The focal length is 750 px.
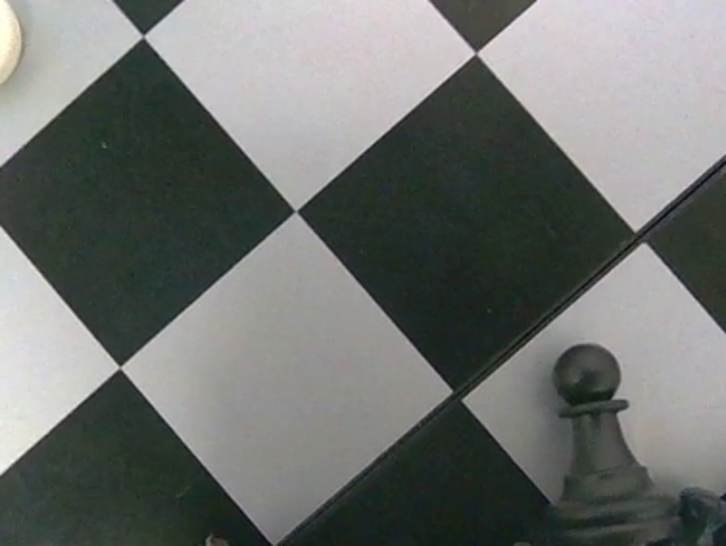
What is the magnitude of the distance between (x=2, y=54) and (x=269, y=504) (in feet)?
0.226

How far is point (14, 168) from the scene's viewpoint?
10.2 cm

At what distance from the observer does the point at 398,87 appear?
0.332 ft

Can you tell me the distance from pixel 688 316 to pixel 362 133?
0.160 ft

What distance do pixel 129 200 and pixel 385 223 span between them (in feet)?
0.113

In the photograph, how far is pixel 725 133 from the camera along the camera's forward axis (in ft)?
0.327

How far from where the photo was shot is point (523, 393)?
0.098 m

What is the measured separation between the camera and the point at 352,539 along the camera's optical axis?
0.097 m

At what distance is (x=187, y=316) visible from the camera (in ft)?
0.327

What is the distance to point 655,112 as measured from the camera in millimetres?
100

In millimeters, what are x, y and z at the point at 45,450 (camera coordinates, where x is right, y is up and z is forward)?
(-43, -24, 99)

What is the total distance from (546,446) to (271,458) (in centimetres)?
3.6

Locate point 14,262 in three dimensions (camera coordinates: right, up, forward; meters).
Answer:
(-0.047, 0.001, 0.101)

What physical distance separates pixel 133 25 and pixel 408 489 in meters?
0.072

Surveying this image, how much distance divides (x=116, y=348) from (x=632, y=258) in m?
0.069

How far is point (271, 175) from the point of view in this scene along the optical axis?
10.1cm

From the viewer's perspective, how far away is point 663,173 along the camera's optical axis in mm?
99

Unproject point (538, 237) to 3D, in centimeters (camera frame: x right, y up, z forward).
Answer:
(2.3, 0.5, 9.9)
